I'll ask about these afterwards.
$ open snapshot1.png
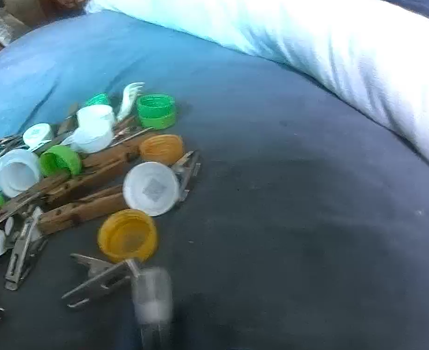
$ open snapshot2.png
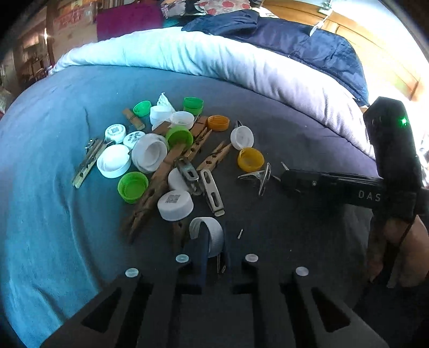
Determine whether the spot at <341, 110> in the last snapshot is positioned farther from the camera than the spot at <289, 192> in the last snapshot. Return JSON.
{"estimate": true}
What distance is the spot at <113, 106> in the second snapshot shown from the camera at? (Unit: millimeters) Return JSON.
{"estimate_mm": 235}
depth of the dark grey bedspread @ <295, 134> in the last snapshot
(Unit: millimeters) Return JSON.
{"estimate_mm": 252}
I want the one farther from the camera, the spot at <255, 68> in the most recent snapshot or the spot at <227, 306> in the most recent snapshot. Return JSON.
{"estimate": "spot at <255, 68> in the most recent snapshot"}
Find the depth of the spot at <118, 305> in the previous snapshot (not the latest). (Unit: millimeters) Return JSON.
{"estimate_mm": 114}
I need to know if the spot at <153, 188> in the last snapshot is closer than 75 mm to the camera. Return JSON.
{"estimate": false}
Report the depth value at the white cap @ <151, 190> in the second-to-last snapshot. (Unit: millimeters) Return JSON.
{"estimate_mm": 156}
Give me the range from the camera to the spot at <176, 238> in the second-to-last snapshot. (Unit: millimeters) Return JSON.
{"estimate_mm": 142}
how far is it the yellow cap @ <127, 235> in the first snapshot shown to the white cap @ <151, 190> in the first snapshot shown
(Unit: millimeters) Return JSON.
{"estimate_mm": 28}
